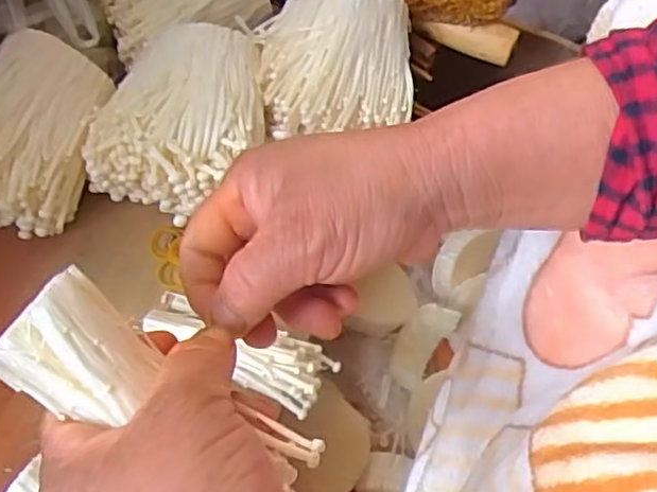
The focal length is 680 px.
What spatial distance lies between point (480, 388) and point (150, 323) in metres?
0.199

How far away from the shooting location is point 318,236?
9.90 inches

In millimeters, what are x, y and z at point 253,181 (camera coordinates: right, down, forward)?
(-30, -26, 271)

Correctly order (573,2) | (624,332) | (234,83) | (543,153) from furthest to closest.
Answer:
(573,2) → (234,83) → (624,332) → (543,153)

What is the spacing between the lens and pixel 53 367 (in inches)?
8.78

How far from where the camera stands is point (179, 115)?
0.435 metres

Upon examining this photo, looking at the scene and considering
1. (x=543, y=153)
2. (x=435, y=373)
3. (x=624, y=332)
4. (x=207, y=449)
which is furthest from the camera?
(x=435, y=373)

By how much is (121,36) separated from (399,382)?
33.4cm

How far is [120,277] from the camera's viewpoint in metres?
0.460

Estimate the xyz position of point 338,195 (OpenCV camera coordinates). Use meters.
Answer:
(0.004, -0.019, 0.254)

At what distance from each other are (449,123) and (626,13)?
0.153 m

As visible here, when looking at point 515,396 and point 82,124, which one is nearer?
point 515,396

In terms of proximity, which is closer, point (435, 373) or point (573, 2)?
point (435, 373)

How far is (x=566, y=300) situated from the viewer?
1.175 ft

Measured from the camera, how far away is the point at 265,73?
1.527 feet

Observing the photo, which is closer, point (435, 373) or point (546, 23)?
point (435, 373)

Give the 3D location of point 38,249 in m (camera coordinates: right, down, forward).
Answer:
(-0.193, 0.002, 0.454)

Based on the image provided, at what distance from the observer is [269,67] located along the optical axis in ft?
1.534

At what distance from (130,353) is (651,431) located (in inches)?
7.70

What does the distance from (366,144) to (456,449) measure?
184mm

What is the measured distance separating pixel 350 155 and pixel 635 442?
0.506 ft

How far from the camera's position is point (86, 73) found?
46.7cm

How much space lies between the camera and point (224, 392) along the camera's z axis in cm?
22.1
